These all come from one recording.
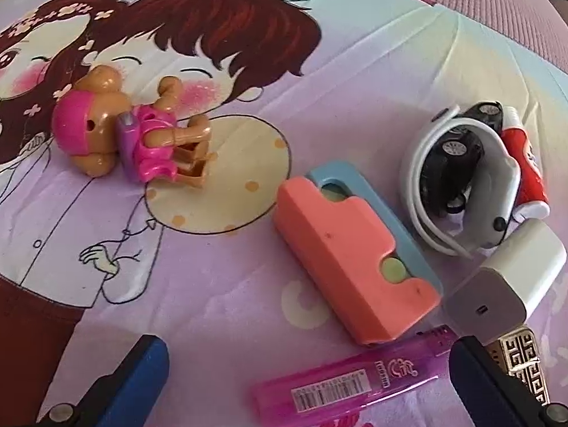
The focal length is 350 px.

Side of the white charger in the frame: right.
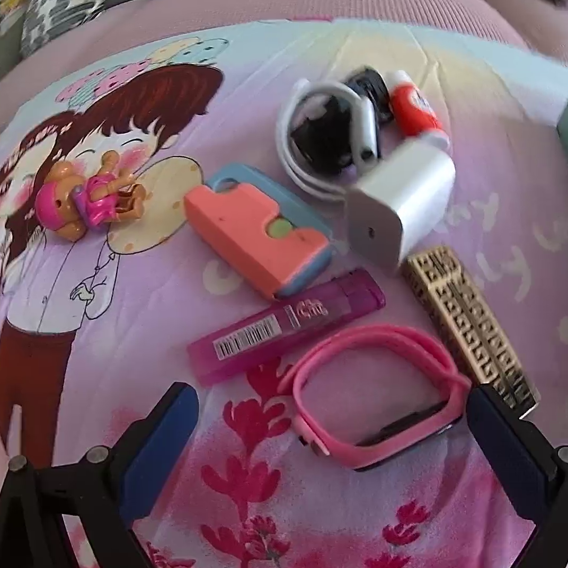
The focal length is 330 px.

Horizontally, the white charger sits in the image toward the right.
